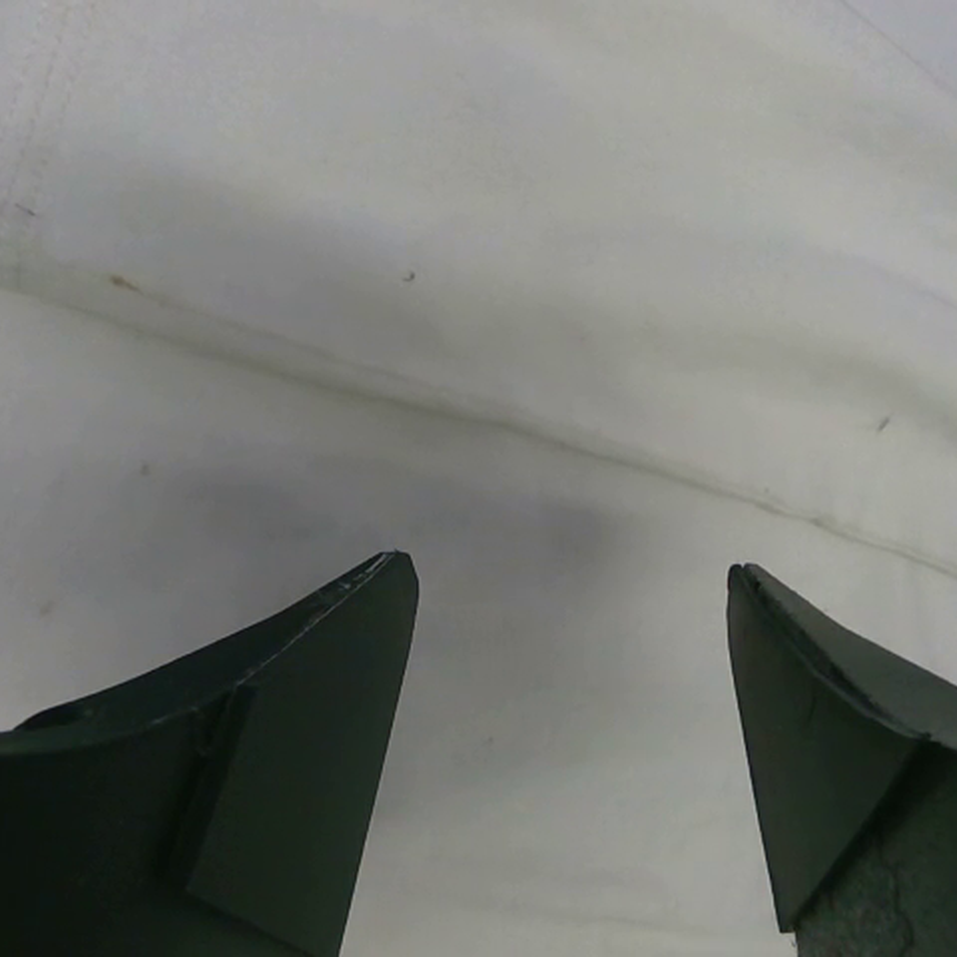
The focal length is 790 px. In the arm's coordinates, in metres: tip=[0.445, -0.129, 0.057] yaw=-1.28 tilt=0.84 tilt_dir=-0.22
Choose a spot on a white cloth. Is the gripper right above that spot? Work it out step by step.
White cloth: pixel (569, 300)
Going straight down, the gripper lands at: (494, 534)
Offset right in the picture ≈ 0.018 m
Offset up in the picture ≈ 0.053 m
Picture right, in the arm's axes = (cos(yaw), sin(yaw)) = (cos(-1.28), sin(-1.28)) = (0.287, -0.958)
Picture up, in the arm's axes = (-sin(yaw), cos(yaw)) = (0.958, 0.287)
Move = offset right · picture right + offset up · picture up = 0.018 · (0.287, -0.958) + 0.053 · (0.958, 0.287) = (0.056, -0.002) m
New position = tip + move = (0.445, -0.129) + (0.056, -0.002) = (0.501, -0.131) m
Length of the move = √(0.056² + (-0.002)²) = 0.056 m
Lined up (within 0.02 m)? 0.056 ≥ 0.02, so no
